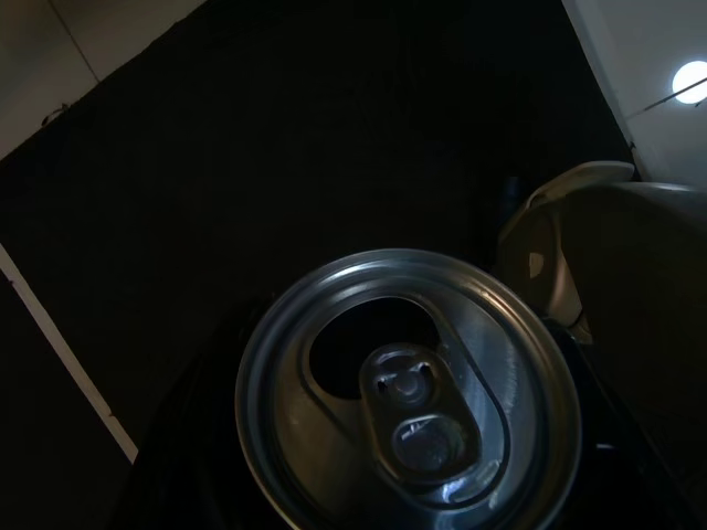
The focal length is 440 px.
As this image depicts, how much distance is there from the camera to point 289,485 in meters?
0.063

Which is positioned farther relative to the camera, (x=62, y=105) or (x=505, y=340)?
(x=62, y=105)

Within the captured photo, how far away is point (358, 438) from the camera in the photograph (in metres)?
0.064

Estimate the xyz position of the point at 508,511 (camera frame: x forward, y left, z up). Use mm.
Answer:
(61, -22, -34)

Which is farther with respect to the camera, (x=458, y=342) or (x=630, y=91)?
(x=630, y=91)

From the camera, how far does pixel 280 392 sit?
0.070 m

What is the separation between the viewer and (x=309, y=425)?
6.6cm

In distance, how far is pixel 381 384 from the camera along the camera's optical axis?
0.222 feet

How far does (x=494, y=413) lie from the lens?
6.7 centimetres

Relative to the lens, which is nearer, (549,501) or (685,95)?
(549,501)

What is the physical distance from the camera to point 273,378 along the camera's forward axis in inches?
2.79

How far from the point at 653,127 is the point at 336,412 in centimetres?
72.5

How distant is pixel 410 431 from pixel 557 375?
0.083 ft

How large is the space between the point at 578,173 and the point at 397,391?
0.897 ft

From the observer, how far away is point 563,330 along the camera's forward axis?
0.074 m

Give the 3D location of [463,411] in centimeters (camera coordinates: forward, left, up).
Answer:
(6.5, -1.6, -2.1)

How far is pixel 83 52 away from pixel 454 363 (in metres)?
0.792

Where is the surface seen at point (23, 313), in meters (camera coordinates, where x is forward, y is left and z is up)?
(0.696, 0.524, -0.075)

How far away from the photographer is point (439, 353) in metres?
0.072

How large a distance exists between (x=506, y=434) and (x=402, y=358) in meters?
0.019
